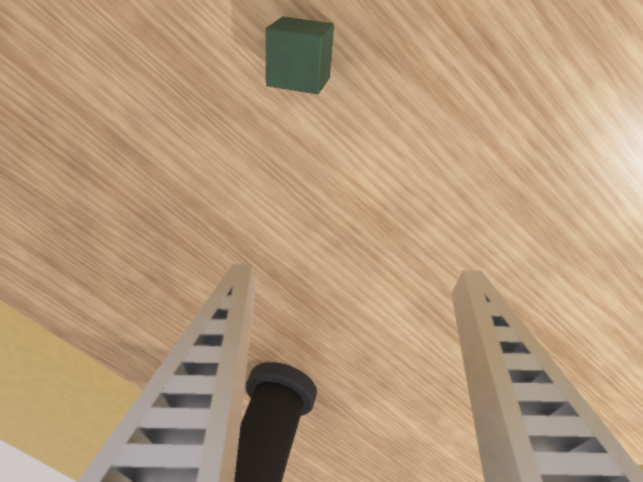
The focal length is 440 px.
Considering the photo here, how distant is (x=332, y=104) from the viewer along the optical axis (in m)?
0.329

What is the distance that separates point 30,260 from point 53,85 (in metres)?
0.255

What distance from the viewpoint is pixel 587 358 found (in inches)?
16.54

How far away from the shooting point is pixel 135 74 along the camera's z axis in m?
0.352

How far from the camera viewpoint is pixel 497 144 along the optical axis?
1.042ft

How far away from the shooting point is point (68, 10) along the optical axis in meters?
0.333

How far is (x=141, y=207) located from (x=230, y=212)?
0.097 m

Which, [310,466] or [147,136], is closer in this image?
[147,136]

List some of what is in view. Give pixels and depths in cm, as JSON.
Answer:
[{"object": "block", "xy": [298, 54], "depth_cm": 27.7}]

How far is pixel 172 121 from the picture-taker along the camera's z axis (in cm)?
37.0

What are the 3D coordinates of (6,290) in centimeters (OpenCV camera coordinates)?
(-42.0, 6.6, 59.0)

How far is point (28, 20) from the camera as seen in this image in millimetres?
346

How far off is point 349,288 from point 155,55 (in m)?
0.264

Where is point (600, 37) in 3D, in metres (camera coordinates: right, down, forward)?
(0.167, -0.122, 0.264)

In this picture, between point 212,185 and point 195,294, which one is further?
point 195,294

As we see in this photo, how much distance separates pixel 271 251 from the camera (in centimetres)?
43.3

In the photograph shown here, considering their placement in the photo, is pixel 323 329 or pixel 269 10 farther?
pixel 323 329

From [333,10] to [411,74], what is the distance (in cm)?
6.7
